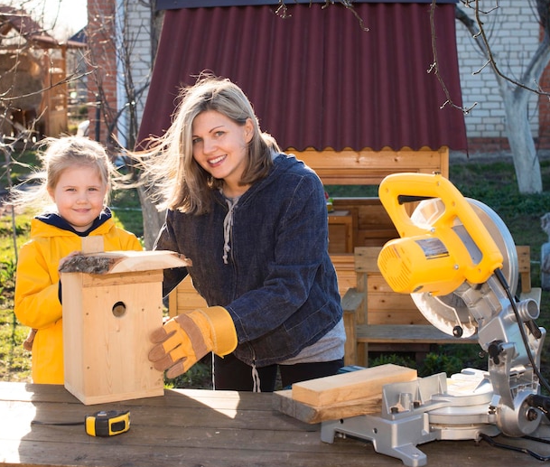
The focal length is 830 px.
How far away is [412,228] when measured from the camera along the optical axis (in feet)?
8.00

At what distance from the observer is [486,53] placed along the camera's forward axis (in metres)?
11.8

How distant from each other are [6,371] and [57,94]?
14.1m

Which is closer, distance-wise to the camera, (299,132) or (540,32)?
(299,132)

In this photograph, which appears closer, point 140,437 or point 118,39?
point 140,437

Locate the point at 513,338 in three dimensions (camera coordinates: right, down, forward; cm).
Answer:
(65, 29, 227)

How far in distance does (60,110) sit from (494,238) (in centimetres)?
1979

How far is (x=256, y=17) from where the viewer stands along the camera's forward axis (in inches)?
254

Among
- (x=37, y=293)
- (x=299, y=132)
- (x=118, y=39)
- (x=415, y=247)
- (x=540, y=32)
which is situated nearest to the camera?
(x=415, y=247)

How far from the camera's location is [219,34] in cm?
641

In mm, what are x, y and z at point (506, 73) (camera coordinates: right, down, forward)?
(4070, -2814, 14674)

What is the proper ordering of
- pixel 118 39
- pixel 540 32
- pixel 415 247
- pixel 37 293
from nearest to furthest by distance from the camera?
pixel 415 247 < pixel 37 293 < pixel 118 39 < pixel 540 32

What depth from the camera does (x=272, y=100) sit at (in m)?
6.08

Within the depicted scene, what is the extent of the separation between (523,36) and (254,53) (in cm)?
1039

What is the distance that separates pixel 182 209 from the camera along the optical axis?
10.6 ft

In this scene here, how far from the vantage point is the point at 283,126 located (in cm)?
594

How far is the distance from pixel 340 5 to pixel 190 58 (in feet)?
4.04

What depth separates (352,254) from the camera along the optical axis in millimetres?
6243

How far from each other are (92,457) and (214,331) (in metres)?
0.58

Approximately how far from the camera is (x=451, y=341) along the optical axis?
18.4 ft

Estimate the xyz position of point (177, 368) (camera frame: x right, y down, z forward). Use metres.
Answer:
(-0.31, 0.42, 2.61)

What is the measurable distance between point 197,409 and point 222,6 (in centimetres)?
452

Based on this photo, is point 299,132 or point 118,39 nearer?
point 299,132
